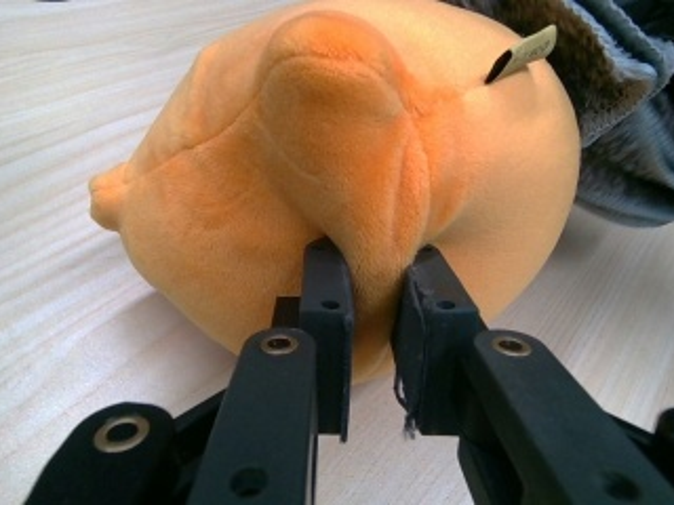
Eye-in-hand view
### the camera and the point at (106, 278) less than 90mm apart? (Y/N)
N

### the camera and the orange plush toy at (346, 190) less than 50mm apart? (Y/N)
N

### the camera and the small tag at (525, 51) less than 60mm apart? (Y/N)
N

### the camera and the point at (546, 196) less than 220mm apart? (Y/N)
Y

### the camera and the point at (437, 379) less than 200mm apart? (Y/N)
Y

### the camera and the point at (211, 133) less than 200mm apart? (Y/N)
Y

